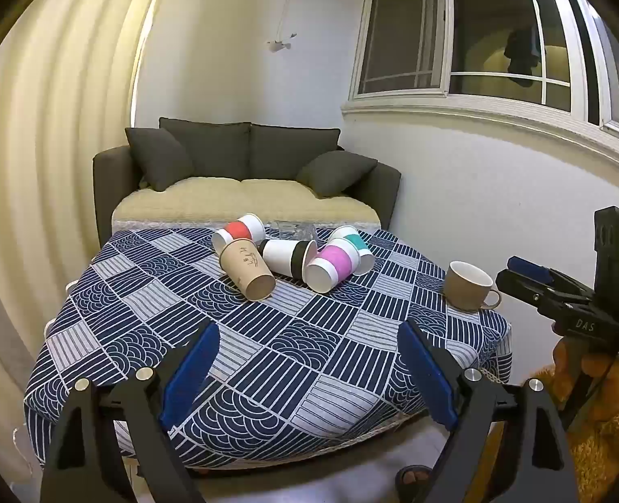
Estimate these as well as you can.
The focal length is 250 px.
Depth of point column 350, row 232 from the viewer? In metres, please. 0.51 metres
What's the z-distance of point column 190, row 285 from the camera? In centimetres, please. 37 centimetres
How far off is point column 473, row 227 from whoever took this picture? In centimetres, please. 76 centimetres
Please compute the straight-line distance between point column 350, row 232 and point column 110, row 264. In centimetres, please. 49 centimetres
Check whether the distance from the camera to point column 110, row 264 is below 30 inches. yes
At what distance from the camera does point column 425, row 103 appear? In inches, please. 34 inches
